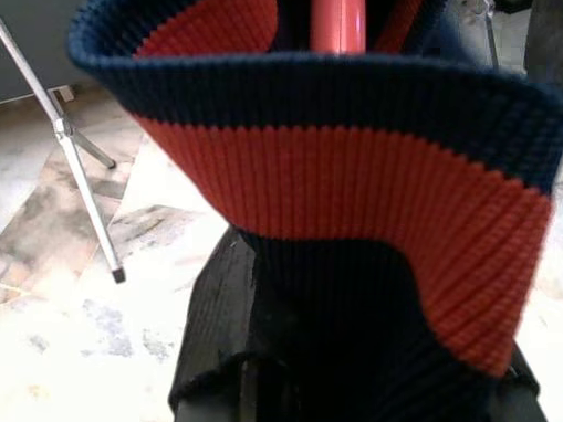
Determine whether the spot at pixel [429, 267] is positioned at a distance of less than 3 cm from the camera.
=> No
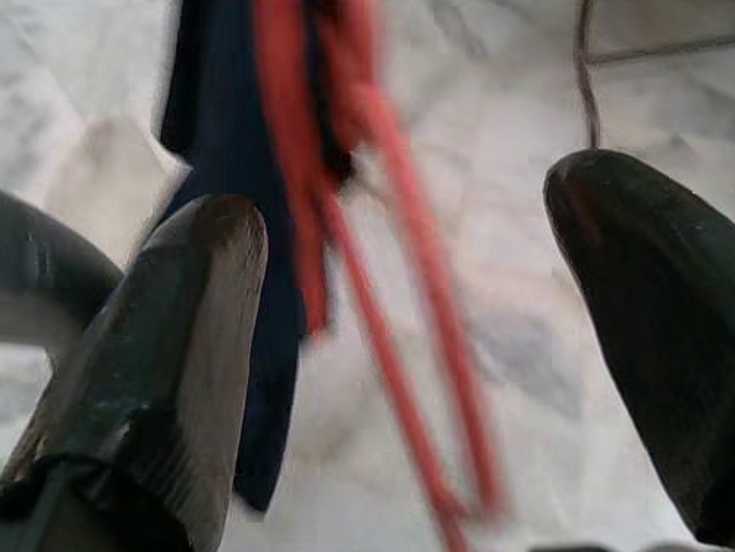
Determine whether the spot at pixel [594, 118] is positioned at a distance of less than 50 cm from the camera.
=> No
